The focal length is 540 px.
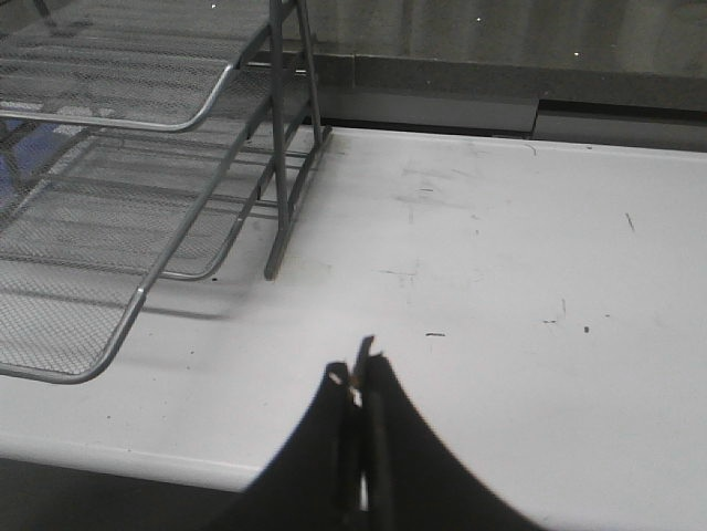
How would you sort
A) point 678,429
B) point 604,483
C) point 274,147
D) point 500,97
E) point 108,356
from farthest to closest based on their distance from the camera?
1. point 500,97
2. point 274,147
3. point 678,429
4. point 604,483
5. point 108,356

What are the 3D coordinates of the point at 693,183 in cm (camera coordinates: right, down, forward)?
(38.4, -7.8, 61.5)

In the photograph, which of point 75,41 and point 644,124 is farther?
point 644,124

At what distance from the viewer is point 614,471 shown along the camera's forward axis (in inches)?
13.88

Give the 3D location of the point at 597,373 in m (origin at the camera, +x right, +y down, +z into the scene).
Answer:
(0.186, 0.091, 0.413)

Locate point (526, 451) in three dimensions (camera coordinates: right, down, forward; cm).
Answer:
(11.7, 13.2, 36.3)

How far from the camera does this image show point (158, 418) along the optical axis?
0.379 metres

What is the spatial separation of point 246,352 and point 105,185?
0.925 ft

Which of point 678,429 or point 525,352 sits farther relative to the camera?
point 525,352

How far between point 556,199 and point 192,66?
389 mm

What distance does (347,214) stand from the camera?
568 mm

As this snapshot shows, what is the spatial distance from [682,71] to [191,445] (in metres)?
0.634

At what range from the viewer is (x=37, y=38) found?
0.505m

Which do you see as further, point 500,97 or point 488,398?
point 500,97

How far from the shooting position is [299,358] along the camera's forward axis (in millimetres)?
421

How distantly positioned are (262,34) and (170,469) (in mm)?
320

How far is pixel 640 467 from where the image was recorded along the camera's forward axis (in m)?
0.355

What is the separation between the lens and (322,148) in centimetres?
66.1

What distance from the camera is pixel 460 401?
0.393 meters

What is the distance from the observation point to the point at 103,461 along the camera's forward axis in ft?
1.176

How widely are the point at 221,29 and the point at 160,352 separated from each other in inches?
11.95

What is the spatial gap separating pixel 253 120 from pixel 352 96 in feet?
0.923

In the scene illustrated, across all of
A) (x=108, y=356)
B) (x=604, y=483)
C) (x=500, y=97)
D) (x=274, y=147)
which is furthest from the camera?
(x=500, y=97)
